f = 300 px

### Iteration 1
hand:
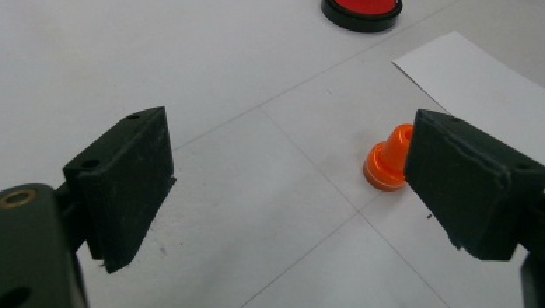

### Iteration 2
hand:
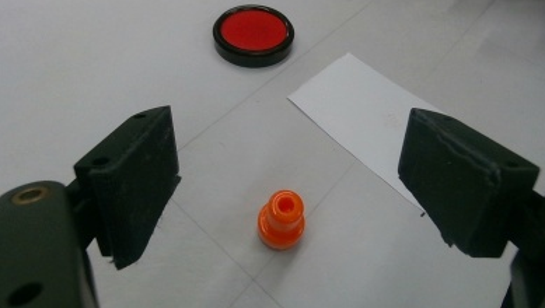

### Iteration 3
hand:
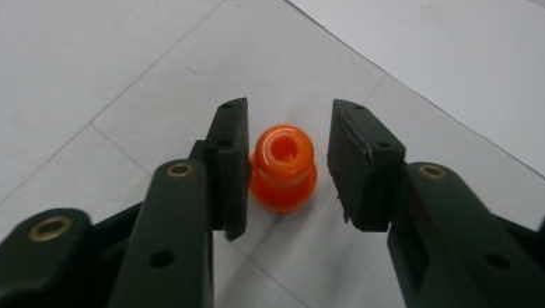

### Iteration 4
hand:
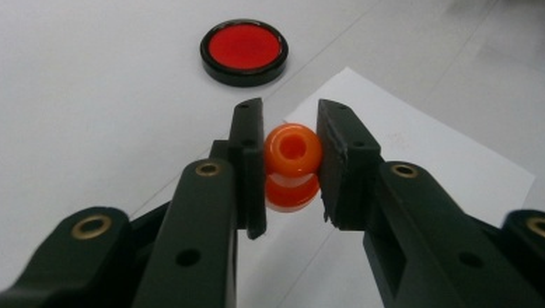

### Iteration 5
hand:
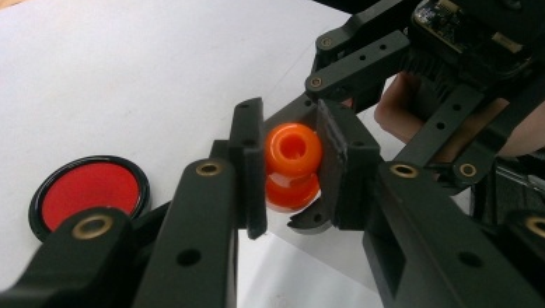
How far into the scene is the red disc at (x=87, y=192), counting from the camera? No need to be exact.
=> 0.19 m.
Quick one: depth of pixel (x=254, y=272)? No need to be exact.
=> 0.19 m.
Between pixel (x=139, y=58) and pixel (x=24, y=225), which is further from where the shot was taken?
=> Pixel (x=139, y=58).
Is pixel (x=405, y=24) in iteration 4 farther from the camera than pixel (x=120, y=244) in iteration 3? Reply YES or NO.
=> YES.
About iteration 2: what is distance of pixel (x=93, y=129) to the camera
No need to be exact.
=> 0.20 m.
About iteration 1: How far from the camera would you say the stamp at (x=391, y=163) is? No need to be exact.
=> 0.16 m.
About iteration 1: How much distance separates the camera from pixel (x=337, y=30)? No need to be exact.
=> 0.25 m.
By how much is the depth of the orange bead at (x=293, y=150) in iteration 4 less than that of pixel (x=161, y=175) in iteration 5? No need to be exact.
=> 0.12 m.
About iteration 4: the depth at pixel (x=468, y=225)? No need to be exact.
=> 0.06 m.
